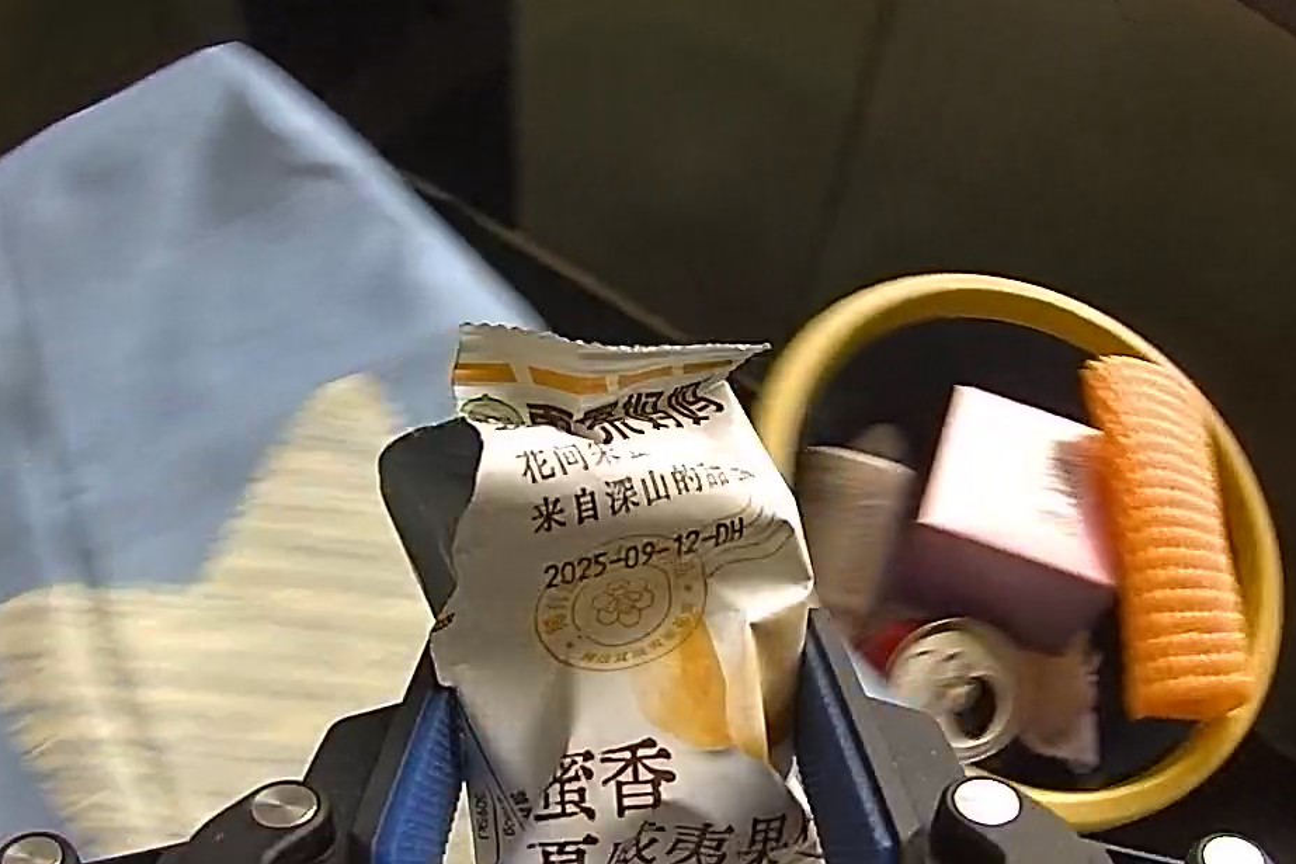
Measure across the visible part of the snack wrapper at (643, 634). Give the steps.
Actual size ≈ 4.8 cm
Edges: (431, 669), (814, 606)
Size in the image = √((814 - 431)² + (669 - 606)²) = 388 px
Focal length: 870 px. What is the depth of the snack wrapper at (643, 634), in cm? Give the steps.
Depth = focal length × actual size / size in the image = 870 × 4.8 / 388 = 10.8 cm
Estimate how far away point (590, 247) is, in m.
1.077
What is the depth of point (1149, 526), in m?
0.264
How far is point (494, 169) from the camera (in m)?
1.084
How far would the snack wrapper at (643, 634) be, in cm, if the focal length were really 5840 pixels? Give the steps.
Depth = focal length × actual size / size in the image = 5840 × 4.8 / 388 = 72.2 cm
